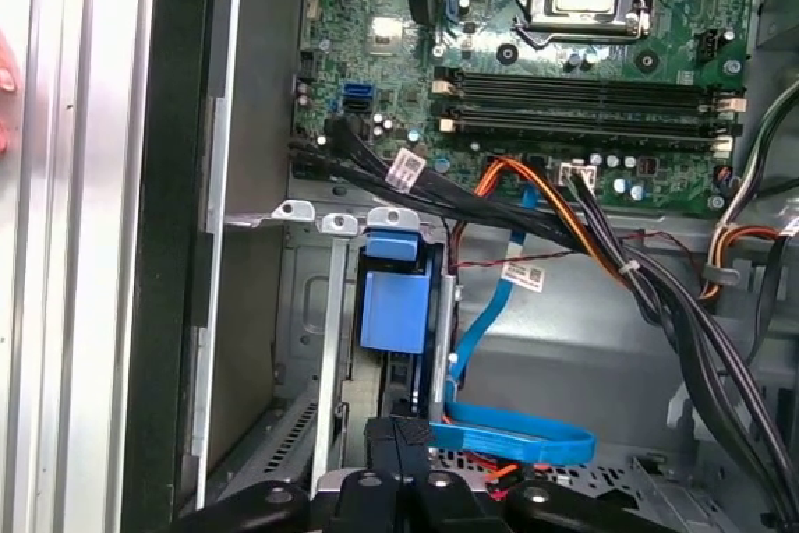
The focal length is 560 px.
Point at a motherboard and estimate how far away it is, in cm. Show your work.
Pixel: (555, 28)
Edge pixels: (304, 13), (747, 55)
Span in the image = sqrt((747 - 304)^2 + (55 - 13)^2) = 445 px
Real span: about 24.7 cm
Distance = focal length * real span / span in the image = 560 * 24.7 / 445 = 31.1 cm
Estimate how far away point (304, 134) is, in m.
0.330
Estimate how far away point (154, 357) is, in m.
0.183
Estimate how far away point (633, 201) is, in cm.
30.5
